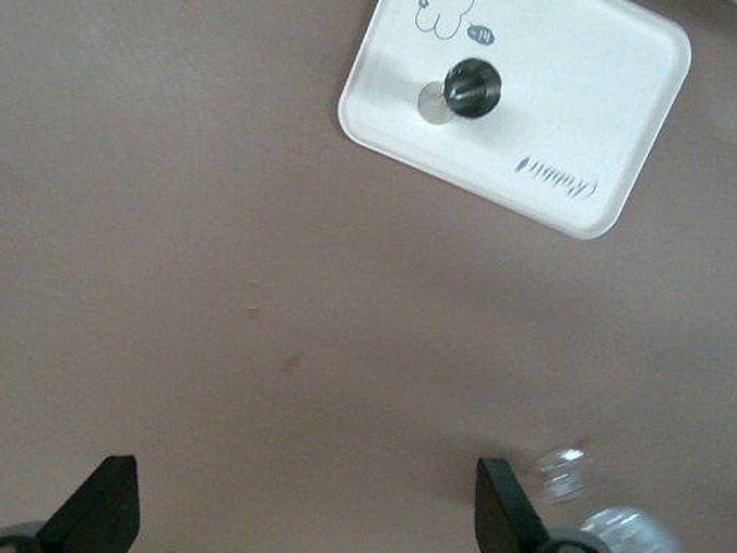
Where along the depth axis is pixel [116, 390], counting from the camera (inches)? Tell me briefly.
Somewhere near 23.1 inches.
Which sits closer to the camera, pixel [123, 126] or pixel [361, 393], in this frame? Tell me briefly.
That would be pixel [123, 126].
What's the depth of pixel [493, 237] in this frame (inches)? Tell me briefly.
23.7 inches from the camera.
Less than 30 inches from the camera: is that where pixel [214, 448] is? True or false?
True.
Guess how far pixel [267, 449] is from the lens. Answer in inches. Tell me briefly.
Pixel [267, 449] sits about 24.4 inches away.
What depth does the camera see pixel [681, 138] at (inches)? Tell me briefly.
Somewhere near 23.7 inches.
